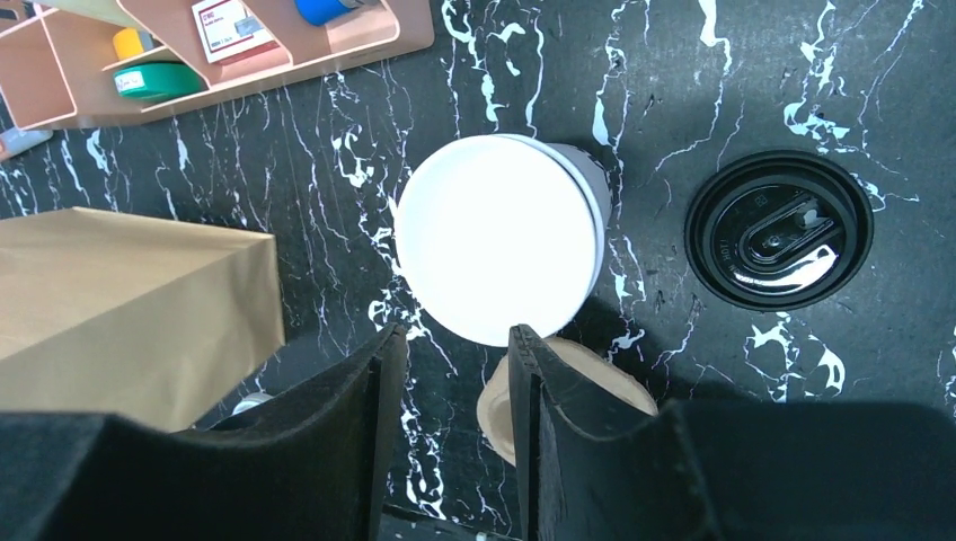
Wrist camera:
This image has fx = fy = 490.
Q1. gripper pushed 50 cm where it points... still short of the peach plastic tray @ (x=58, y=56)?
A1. Nope.

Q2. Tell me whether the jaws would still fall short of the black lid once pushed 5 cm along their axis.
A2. Yep.

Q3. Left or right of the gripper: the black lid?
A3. Right.

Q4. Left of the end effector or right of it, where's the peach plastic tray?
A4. Left.

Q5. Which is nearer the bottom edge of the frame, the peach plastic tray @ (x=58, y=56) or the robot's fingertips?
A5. The robot's fingertips.

